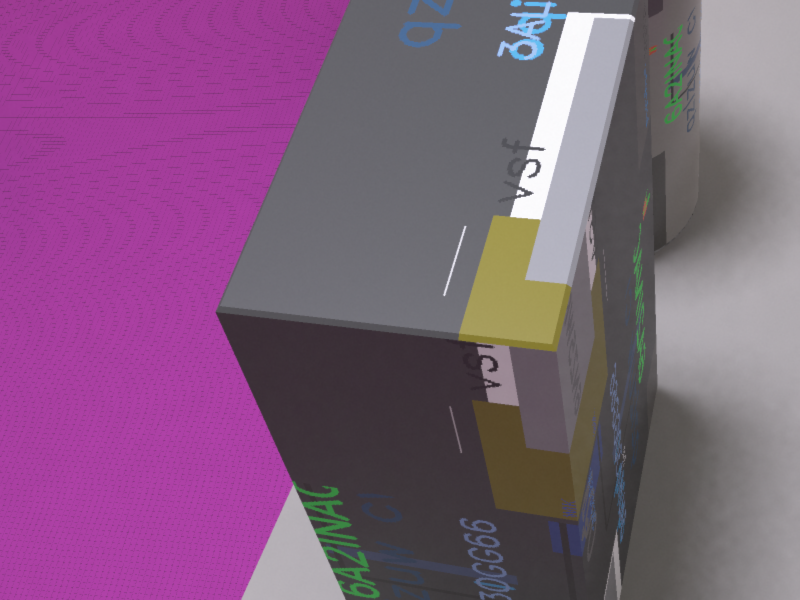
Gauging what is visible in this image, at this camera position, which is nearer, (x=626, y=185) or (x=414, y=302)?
(x=414, y=302)

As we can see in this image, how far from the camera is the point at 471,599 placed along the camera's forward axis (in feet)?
0.95

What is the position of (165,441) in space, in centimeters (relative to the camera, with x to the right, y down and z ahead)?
(-33.9, 20.4, 187.2)

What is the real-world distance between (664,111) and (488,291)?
16.3 centimetres

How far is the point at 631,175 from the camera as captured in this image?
27.1 cm

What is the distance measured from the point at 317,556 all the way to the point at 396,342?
6.25 inches

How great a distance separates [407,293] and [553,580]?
87 millimetres

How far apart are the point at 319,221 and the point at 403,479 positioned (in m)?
0.06

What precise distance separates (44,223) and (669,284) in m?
1.93

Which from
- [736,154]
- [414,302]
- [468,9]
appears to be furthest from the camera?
[736,154]

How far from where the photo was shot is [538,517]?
251 mm

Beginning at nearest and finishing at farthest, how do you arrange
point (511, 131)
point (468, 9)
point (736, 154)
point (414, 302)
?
point (414, 302), point (511, 131), point (468, 9), point (736, 154)

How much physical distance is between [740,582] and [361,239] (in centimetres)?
16.6

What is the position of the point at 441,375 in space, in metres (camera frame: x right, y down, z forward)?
(0.007, 0.013, 0.220)

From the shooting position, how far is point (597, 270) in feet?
0.78

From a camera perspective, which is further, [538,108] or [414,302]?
[538,108]

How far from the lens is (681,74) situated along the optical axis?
35.4 cm

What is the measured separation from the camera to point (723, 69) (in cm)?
45.2

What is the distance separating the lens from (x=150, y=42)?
96.71 inches

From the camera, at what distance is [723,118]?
17.21 inches

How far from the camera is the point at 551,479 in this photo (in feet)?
0.78

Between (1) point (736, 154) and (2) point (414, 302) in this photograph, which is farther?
(1) point (736, 154)

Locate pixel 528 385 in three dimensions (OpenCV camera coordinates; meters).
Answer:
(0.021, 0.014, 0.216)
